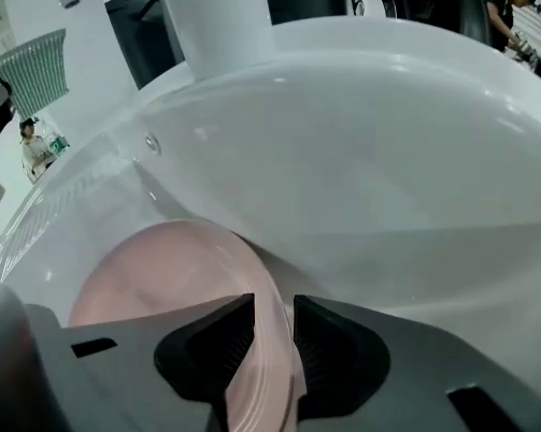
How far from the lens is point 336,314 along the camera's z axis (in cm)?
6.9

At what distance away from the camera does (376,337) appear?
0.048 meters

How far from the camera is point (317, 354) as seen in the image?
0.065m

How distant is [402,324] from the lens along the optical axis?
51 mm

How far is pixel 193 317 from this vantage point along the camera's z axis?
0.068 metres

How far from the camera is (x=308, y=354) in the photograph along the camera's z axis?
0.074 metres

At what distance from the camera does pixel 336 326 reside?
0.197 feet
